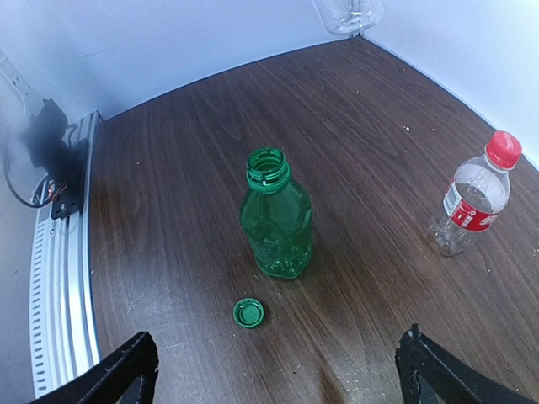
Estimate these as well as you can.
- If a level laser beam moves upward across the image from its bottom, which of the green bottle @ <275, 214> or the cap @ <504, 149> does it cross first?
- the green bottle
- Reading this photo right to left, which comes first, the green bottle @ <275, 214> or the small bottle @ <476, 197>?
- the small bottle
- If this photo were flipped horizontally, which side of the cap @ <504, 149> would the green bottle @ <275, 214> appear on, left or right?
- right
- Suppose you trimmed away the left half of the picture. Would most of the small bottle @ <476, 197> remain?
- yes
